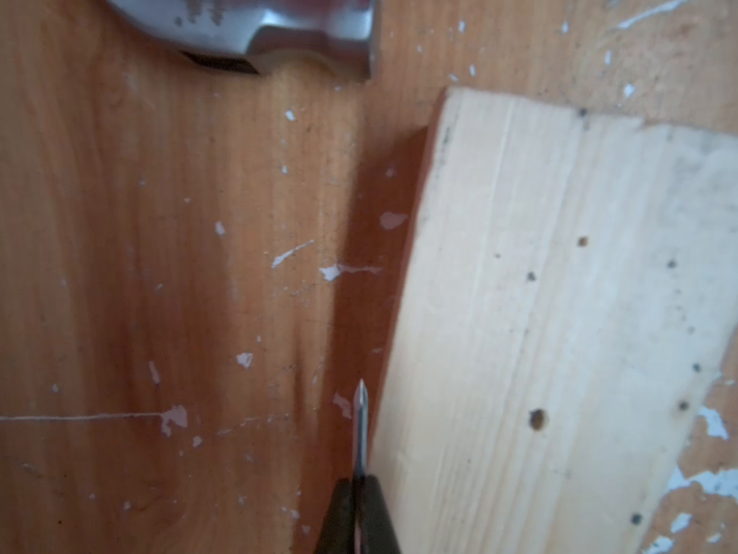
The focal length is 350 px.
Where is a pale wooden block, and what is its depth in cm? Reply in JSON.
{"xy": [583, 340], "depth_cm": 8.6}
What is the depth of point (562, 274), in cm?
8.4
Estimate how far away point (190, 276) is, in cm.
14.0
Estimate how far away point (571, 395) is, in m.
0.090
